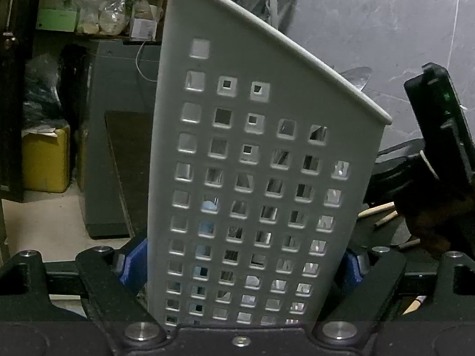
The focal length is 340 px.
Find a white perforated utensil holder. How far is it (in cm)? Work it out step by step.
Position in the image: (266, 141)
Endpoints: (151, 146), (372, 167)
Apparent size = √((372 − 151)² + (167 − 146)²) = 222 px
True size ≈ 7.2 cm
Depth = focal length × true size / apparent size = 340 × 7.2 / 222 = 11.0 cm
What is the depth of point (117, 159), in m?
0.411
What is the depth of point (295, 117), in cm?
10.2
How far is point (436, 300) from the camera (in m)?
0.067
